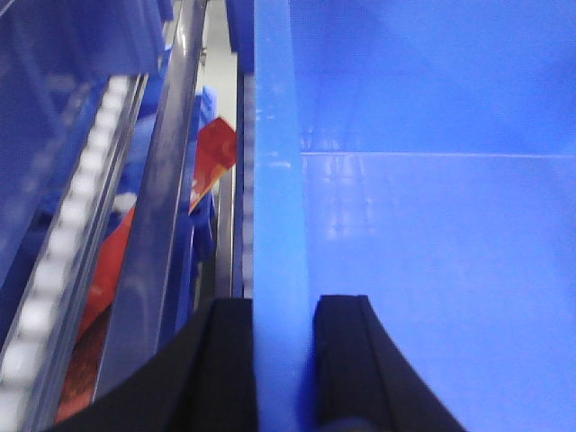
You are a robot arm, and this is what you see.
**Question:** Out of pixel (34, 282) and pixel (299, 396), which one is the farther away?
**Answer:** pixel (34, 282)

**Question:** Need the farther of pixel (286, 285) and pixel (535, 373) from the camera.
**Answer:** pixel (535, 373)

**Question:** What is the Euclidean distance between pixel (390, 318) and pixel (286, 285)? A rough figure will do.
**Answer:** 194mm

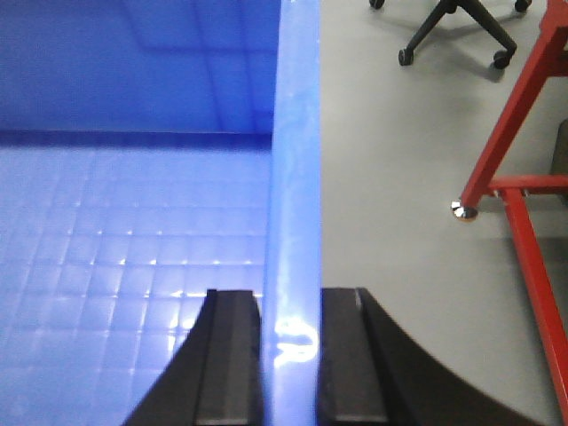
**Question:** Need the farther of pixel (36, 306) and pixel (364, 248) from the camera.
**Answer:** pixel (364, 248)

**Question:** What is the Euclidean distance between pixel (364, 248) and pixel (103, 213)? A rough figure will do.
**Answer:** 1154mm

